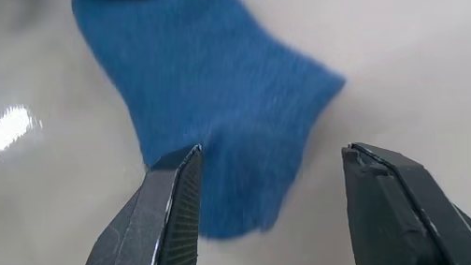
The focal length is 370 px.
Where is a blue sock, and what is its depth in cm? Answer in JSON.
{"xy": [198, 72], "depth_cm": 16.9}
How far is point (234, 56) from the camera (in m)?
0.173
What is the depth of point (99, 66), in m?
0.192
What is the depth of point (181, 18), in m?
0.179
